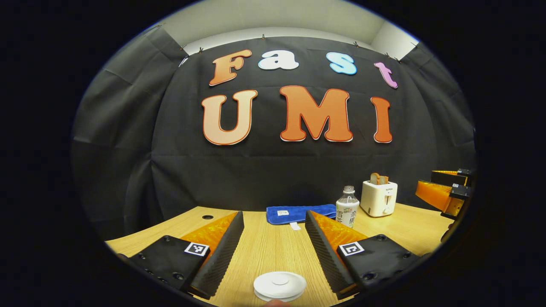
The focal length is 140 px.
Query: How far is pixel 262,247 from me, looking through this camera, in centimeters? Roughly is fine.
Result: I'd say 35 centimeters.
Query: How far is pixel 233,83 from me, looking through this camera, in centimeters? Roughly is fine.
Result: I'd say 68 centimeters.
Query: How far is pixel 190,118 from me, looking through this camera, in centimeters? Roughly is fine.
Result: I'd say 67 centimeters.
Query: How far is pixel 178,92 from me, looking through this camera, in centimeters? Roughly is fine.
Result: I'd say 63 centimeters.
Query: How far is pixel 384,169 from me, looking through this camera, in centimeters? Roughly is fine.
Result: I'd say 55 centimeters.
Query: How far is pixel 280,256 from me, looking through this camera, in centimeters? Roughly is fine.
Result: I'd say 29 centimeters.
